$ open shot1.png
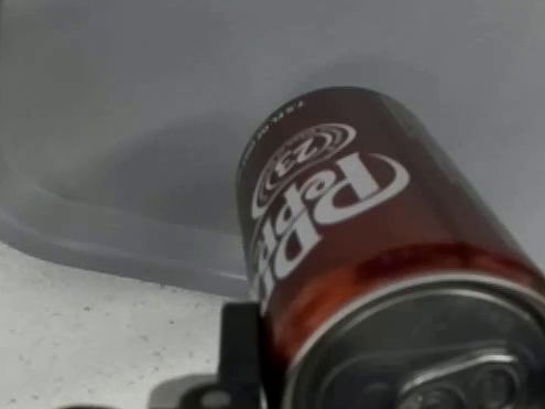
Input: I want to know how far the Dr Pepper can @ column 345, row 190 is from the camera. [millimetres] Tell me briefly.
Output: Approximately 165 mm.
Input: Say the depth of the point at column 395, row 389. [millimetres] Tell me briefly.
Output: The point at column 395, row 389 sits about 144 mm away.
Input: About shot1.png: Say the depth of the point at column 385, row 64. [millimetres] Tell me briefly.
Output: The depth is 299 mm.
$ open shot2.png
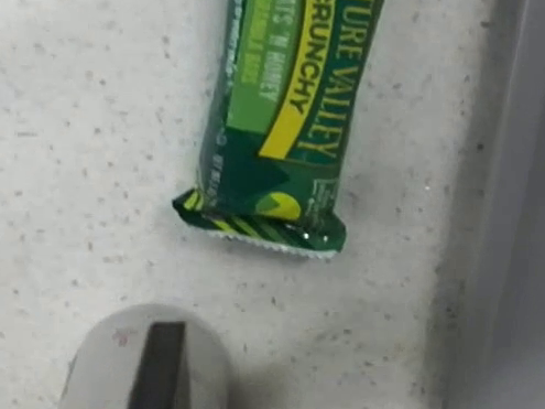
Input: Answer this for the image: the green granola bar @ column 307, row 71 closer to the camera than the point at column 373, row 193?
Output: yes
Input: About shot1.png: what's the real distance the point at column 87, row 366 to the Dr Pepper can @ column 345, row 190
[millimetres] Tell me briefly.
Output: Around 232 mm.
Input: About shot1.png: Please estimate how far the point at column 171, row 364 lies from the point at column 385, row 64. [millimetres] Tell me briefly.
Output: About 166 mm.
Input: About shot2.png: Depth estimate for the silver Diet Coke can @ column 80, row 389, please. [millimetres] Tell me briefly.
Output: The camera is 245 mm from the silver Diet Coke can @ column 80, row 389.
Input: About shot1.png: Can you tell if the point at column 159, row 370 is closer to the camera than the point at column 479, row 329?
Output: no
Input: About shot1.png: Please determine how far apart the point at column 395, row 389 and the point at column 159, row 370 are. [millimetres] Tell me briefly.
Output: About 239 mm apart.
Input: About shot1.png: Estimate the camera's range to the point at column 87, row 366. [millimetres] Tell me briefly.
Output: 360 mm or so.
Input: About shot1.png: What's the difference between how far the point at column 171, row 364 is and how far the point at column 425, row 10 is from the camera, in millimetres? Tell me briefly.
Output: I'd say 75 mm.
